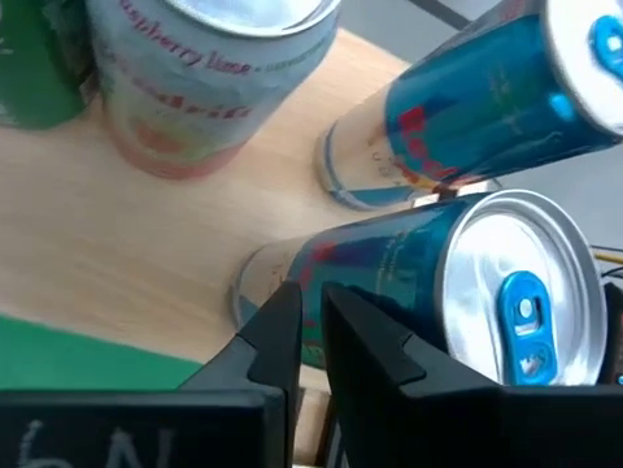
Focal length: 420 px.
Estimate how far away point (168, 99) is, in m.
0.11
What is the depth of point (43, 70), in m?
0.13
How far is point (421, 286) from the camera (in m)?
0.09
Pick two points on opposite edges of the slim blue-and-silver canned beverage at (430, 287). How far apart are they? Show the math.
Actual size ≈ 14.3 cm
Edge pixels: (232, 287), (600, 287)
Size in the image = 600 - 232 = 368 px
